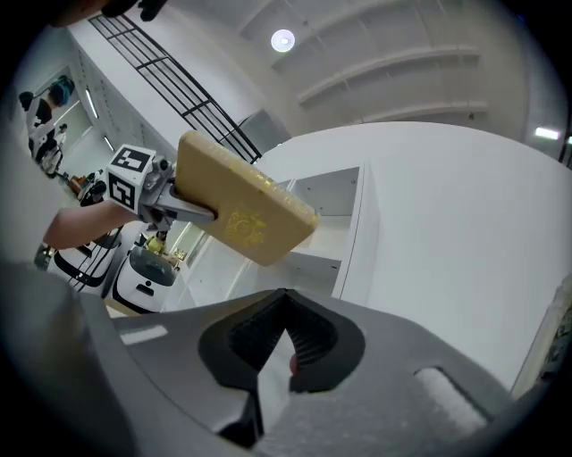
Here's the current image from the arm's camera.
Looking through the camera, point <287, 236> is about 20.0 centimetres away.
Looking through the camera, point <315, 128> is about 266.3 centimetres away.
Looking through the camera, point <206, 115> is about 174.5 centimetres away.
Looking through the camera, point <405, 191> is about 46.0 centimetres away.
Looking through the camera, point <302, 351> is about 7.8 centimetres away.
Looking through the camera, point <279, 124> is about 286.8 centimetres away.
